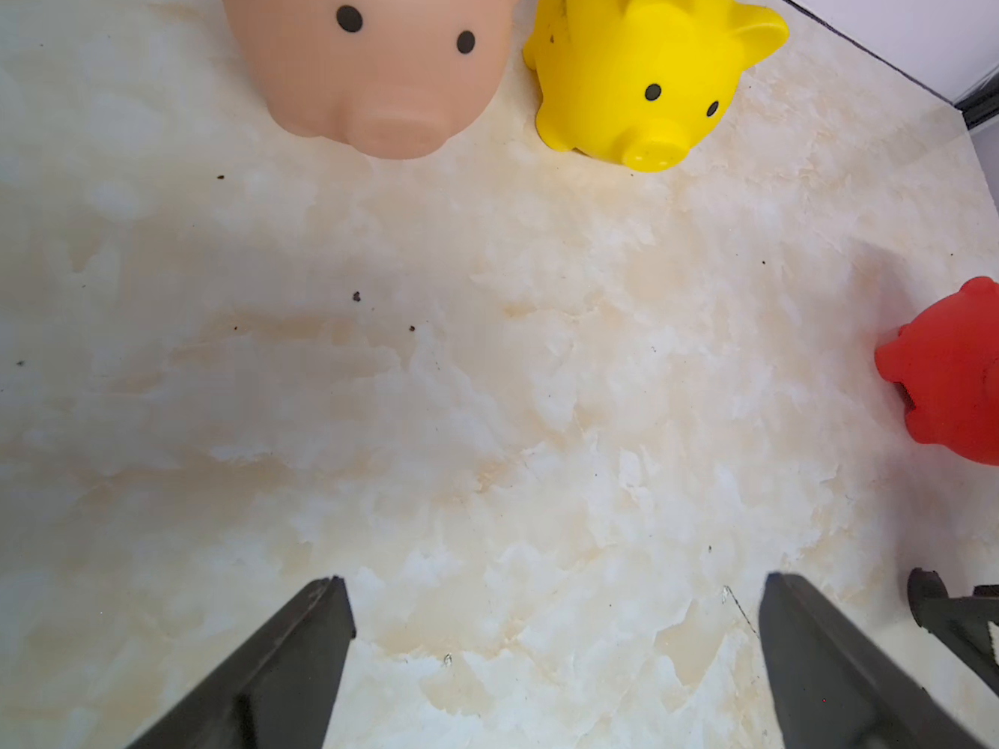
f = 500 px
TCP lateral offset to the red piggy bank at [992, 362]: 0.265 m right.
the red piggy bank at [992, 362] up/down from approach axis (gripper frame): 0.067 m down.
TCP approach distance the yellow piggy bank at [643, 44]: 0.180 m.
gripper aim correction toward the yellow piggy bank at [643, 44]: 0.040 m right, 0.091 m up.
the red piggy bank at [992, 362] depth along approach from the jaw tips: 0.195 m.
